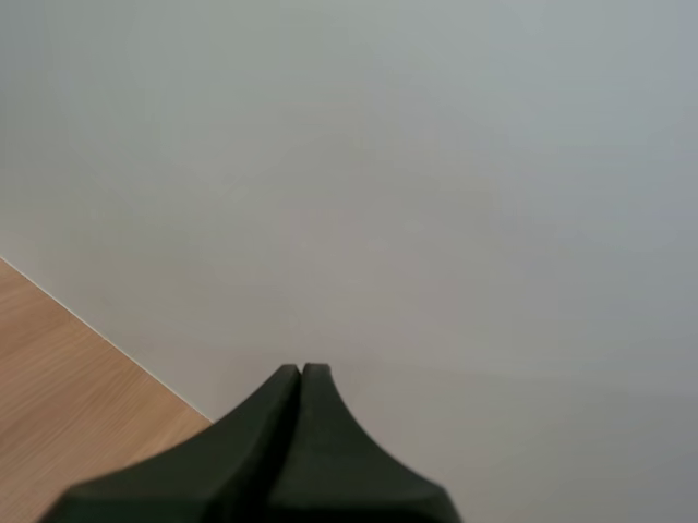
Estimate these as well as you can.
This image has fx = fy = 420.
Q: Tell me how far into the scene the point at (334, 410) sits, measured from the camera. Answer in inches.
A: 3.4 in
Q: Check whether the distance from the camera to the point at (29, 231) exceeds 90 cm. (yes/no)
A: no
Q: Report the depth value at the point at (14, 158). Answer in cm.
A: 45.8 cm
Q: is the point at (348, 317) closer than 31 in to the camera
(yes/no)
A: yes
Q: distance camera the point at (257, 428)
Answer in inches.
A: 2.9 in
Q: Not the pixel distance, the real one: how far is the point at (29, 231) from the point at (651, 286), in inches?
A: 25.3 in
